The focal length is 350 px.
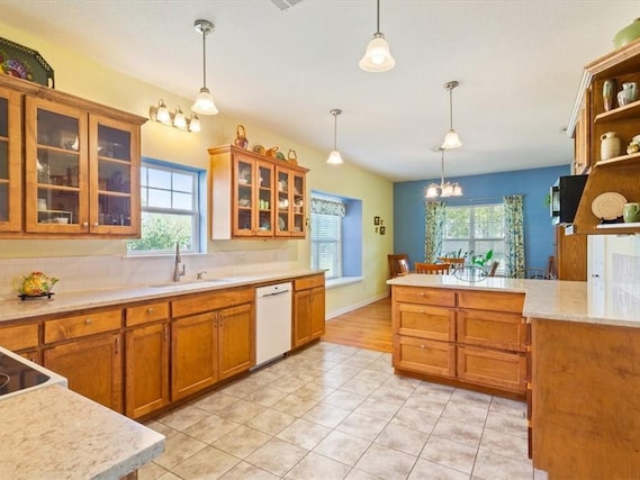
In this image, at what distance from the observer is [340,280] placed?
6092mm

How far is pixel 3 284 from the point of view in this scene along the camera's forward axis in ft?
6.99

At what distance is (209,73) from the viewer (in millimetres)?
2764

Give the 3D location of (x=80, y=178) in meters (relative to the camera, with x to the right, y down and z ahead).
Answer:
(-1.58, -0.41, 2.27)

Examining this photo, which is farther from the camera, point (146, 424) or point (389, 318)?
point (389, 318)

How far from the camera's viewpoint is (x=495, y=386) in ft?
9.22

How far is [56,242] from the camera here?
7.72 feet

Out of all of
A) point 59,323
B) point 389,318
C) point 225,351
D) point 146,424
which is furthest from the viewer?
point 389,318

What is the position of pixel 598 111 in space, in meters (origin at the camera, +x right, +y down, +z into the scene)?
(1.55, -0.71, 1.96)

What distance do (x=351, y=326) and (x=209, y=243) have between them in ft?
8.45

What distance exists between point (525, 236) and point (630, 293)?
185 inches

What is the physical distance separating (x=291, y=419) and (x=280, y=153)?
2.81 metres

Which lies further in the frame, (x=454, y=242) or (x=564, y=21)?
(x=454, y=242)

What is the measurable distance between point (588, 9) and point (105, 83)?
3.27 metres

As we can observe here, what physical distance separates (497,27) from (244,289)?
8.91 feet

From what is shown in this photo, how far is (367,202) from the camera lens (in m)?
6.66

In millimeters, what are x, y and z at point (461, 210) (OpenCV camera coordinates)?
(2894, -599, 7162)

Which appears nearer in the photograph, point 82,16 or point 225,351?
point 82,16

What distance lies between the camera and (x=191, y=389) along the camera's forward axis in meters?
2.66

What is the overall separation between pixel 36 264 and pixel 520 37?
3520 millimetres

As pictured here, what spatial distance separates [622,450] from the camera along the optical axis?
1659 mm

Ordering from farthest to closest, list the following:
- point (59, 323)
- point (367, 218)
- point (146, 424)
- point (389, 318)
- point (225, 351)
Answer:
point (367, 218)
point (389, 318)
point (225, 351)
point (146, 424)
point (59, 323)

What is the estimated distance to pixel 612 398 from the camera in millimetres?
1689
